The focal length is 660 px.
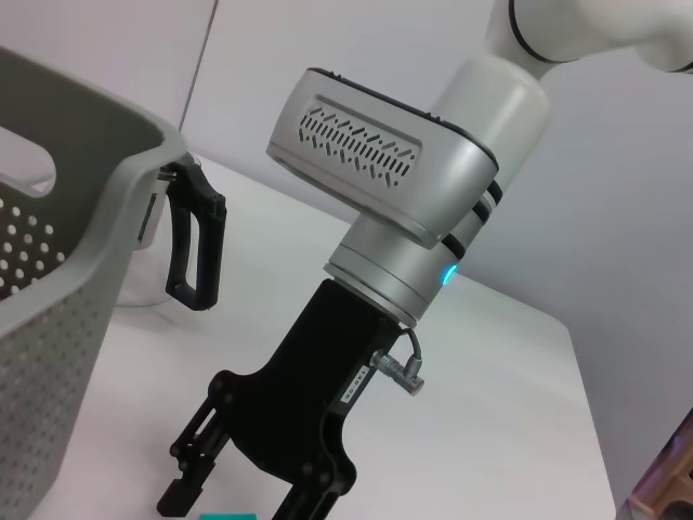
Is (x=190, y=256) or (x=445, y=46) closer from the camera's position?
(x=190, y=256)

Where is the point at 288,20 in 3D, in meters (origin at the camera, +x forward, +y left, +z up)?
(0.846, 0.065, 0.312)

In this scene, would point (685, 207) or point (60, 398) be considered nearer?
point (60, 398)

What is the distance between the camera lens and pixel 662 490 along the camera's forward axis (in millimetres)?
1983

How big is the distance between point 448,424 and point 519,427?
3.29 inches

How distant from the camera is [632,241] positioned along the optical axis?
87.5 centimetres

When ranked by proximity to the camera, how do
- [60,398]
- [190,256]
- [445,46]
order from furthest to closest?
[445,46]
[190,256]
[60,398]

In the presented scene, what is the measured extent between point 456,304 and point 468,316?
25 millimetres

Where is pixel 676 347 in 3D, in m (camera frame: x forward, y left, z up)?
(0.916, -0.462, -0.114)

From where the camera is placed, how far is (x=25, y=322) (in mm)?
200

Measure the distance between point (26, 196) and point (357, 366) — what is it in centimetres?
18.4

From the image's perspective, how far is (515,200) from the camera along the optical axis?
2.894ft

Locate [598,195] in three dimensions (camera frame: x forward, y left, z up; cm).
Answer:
(86.2, -33.5, 9.0)

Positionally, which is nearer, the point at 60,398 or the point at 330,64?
the point at 60,398

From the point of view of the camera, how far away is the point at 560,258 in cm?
90.1

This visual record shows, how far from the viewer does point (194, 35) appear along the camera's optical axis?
2.838 ft

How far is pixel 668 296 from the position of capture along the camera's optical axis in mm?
893

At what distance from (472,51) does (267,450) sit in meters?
0.65

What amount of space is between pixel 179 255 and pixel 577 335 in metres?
0.63

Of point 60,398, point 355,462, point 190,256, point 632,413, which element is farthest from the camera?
point 632,413

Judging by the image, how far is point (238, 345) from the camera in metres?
0.53

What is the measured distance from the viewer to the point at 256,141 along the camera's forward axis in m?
0.91

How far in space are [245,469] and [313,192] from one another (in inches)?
22.26
